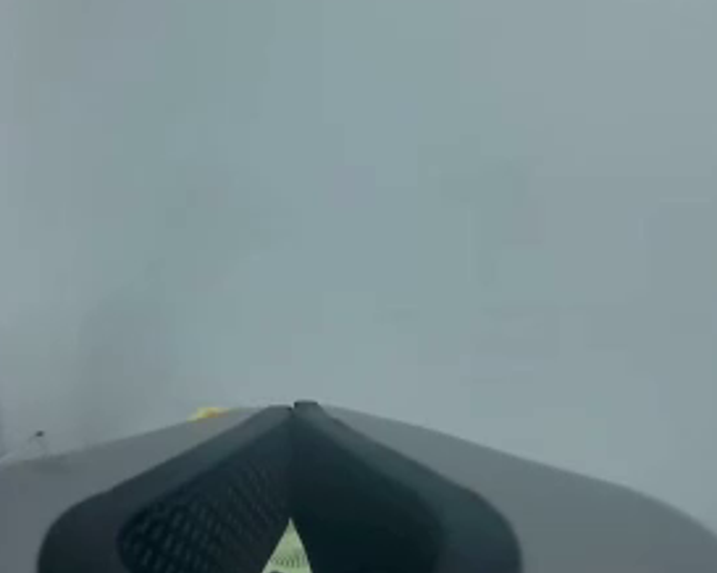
> From where this photo was taken, how far away is the plain white wall @ (502,64)?
77.8 cm
> What's the camera's distance to the point at (316,40)?
80.1 cm
> distance from camera to the point at (403,395)?
89.7 cm
